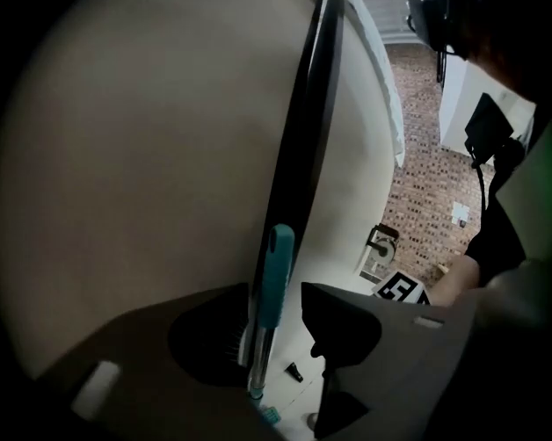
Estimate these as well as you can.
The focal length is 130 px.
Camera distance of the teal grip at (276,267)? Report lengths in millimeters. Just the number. 94
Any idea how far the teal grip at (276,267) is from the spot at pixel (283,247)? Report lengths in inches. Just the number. 0.7
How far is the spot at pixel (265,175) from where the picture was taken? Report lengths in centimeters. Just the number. 8.3
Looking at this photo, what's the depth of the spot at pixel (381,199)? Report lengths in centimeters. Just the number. 43.4
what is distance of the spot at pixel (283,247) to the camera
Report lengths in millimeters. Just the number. 91
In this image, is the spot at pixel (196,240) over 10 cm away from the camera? no
